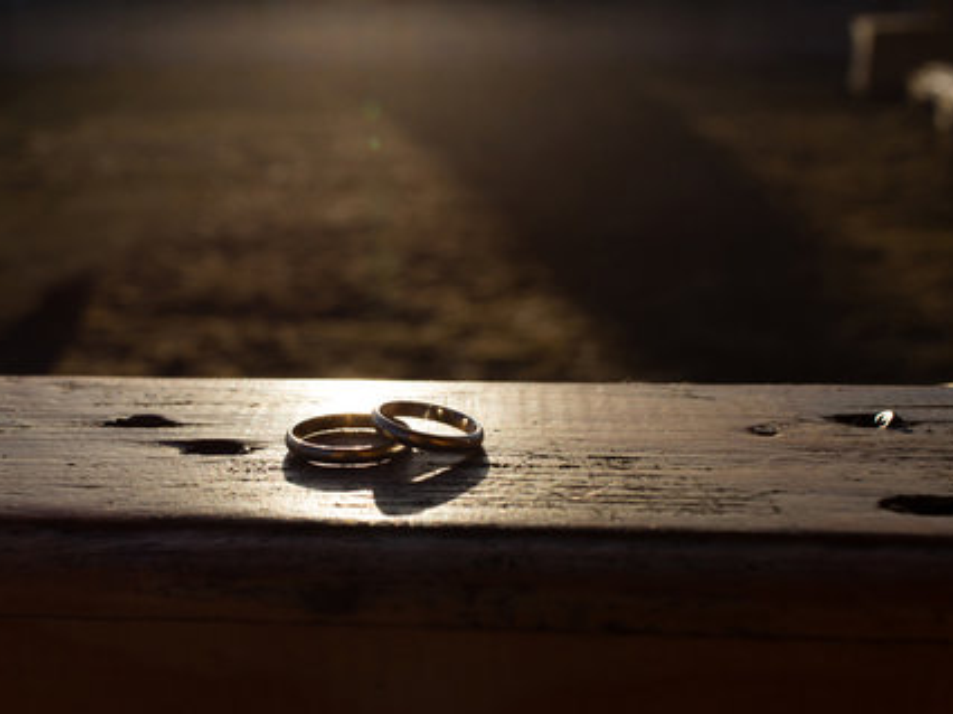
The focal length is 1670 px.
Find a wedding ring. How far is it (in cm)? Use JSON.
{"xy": [341, 439], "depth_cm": 30.4}
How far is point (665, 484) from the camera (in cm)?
27.8
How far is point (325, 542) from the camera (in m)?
0.26
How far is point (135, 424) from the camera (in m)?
0.31
